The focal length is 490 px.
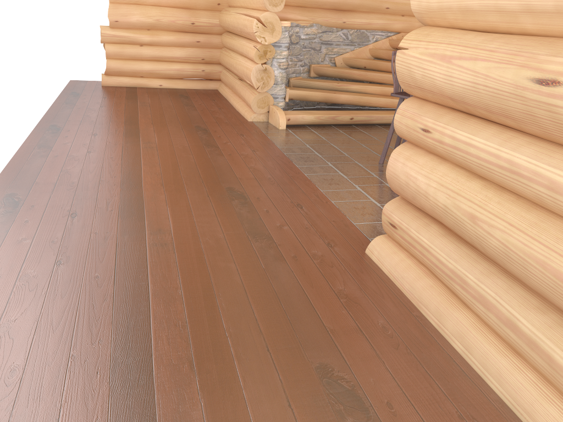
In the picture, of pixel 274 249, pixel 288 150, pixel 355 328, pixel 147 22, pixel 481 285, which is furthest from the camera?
pixel 147 22

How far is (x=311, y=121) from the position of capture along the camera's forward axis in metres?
7.57

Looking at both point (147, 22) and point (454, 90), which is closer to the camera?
point (454, 90)

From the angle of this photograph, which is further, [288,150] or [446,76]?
[288,150]

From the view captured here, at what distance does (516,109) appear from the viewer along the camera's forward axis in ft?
7.53

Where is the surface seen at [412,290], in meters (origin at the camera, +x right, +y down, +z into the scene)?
(0.84, 0.51, 3.13)

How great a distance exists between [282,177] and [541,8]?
10.7 feet

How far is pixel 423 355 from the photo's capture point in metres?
2.62

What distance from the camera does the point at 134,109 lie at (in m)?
7.94

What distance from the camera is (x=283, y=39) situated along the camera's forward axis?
737 centimetres

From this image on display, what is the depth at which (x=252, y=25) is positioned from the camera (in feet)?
23.4

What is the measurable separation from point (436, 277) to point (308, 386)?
3.98 ft

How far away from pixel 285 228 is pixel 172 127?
3621 mm

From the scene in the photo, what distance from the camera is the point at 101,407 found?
83.8 inches

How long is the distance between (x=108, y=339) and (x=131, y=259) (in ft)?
2.91

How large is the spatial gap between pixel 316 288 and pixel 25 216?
7.94 feet

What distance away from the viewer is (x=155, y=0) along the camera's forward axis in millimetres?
9441

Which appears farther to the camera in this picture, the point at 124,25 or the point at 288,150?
the point at 124,25

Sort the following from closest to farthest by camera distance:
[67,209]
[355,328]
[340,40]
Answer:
1. [355,328]
2. [67,209]
3. [340,40]

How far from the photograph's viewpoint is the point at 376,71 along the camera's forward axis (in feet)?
28.7

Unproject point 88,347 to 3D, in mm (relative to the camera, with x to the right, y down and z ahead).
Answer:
(-982, 697, 2486)

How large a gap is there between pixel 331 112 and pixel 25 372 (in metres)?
6.35

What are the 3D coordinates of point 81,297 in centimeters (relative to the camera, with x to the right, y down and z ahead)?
(-118, 51, 289)
